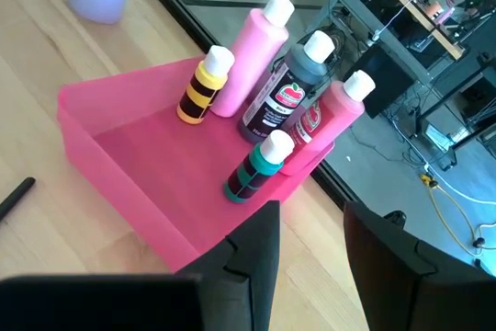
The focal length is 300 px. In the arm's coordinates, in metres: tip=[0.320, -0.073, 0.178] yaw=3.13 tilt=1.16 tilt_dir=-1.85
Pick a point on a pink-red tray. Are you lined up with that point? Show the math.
Pink-red tray: at (158, 162)
Where the gripper would land if it went straight down: (169, 326)
Offset right in the picture: about -0.052 m
Offset up in the picture: about 0.149 m
Picture right, in the arm's axes = (cos(yaw), sin(yaw)) = (cos(3.13), sin(3.13)) = (-1.000, 0.012)
Picture up, in the arm's axes = (-sin(yaw), cos(yaw)) = (-0.012, -1.000)
Move = offset right * picture right + offset up * picture up = -0.052 * (-1.000, 0.012) + 0.149 * (-0.012, -1.000) = (0.050, -0.150) m
Target = tip + move = (0.320, -0.073) + (0.050, -0.150) = (0.370, -0.223) m
Length of the move = sqrt(0.050^2 + (-0.150)^2) = 0.158 m
Lined up (within 0.02 m)? 0.158 >= 0.02, so no
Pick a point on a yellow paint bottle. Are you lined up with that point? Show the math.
Yellow paint bottle: at (209, 77)
Where the gripper would land if it went straight down: (169, 326)
Offset right in the picture: about -0.036 m, after correcting for the viewing angle (in raw pixels, the point is right of the landing spot)
Offset up in the picture: about 0.221 m
Picture right, in the arm's axes = (cos(yaw), sin(yaw)) = (cos(3.13), sin(3.13)) = (-1.000, 0.012)
Picture up, in the arm's axes = (-sin(yaw), cos(yaw)) = (-0.012, -1.000)
Move = offset right * picture right + offset up * picture up = -0.036 * (-1.000, 0.012) + 0.221 * (-0.012, -1.000) = (0.033, -0.221) m
Target = tip + move = (0.320, -0.073) + (0.033, -0.221) = (0.353, -0.294) m
Length of the move = sqrt(0.033^2 + (-0.221)^2) = 0.223 m
Lined up (within 0.02 m)? 0.223 >= 0.02, so no
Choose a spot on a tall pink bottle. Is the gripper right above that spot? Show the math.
Tall pink bottle: at (263, 36)
Where the gripper would land if it went straight down: (169, 326)
Offset right in the picture: about -0.003 m
Offset up in the picture: about 0.254 m
Picture right, in the arm's axes = (cos(yaw), sin(yaw)) = (cos(3.13), sin(3.13)) = (-1.000, 0.012)
Picture up, in the arm's axes = (-sin(yaw), cos(yaw)) = (-0.012, -1.000)
Move = offset right * picture right + offset up * picture up = -0.003 * (-1.000, 0.012) + 0.254 * (-0.012, -1.000) = (0.000, -0.254) m
Target = tip + move = (0.320, -0.073) + (0.000, -0.254) = (0.320, -0.327) m
Length of the move = sqrt(0.000^2 + (-0.254)^2) = 0.254 m
Lined up (within 0.02 m)? 0.254 >= 0.02, so no
